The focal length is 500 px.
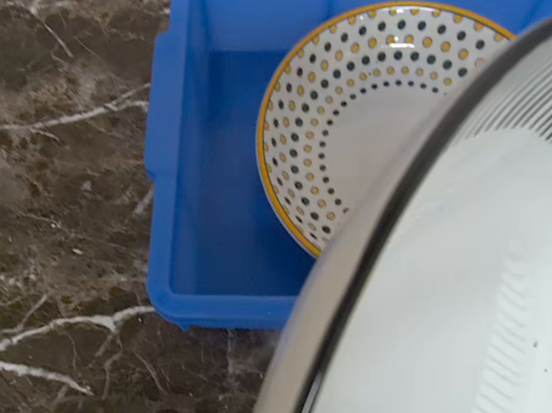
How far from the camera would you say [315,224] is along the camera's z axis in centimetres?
34.1

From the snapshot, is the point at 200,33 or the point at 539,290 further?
the point at 200,33

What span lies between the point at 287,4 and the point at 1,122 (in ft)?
0.790

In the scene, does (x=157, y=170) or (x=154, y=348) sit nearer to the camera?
(x=157, y=170)

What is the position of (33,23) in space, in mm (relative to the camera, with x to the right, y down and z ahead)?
(-212, -146, 436)

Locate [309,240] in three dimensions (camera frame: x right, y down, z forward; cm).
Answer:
(2.0, 2.2, 31.7)

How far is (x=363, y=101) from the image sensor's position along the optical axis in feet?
1.267

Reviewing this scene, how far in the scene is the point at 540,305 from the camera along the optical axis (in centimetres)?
17.8

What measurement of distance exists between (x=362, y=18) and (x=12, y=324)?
324mm

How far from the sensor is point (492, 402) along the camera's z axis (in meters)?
0.172

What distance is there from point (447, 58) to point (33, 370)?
1.189ft

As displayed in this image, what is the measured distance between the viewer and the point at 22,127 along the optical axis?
0.396 m

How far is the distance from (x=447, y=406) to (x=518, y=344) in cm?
3.8

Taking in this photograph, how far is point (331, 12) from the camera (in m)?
0.394

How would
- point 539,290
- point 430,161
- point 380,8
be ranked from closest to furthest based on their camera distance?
point 430,161 → point 539,290 → point 380,8

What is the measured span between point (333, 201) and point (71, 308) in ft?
0.653

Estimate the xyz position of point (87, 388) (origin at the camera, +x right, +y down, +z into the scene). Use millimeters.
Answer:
(-130, 118, 322)

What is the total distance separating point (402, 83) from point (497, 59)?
1.012 ft

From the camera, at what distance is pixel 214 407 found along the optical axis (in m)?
0.322

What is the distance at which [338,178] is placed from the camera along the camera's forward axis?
0.362 metres

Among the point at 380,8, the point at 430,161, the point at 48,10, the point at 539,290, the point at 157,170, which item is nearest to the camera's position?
the point at 430,161

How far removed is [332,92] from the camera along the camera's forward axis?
0.386 m
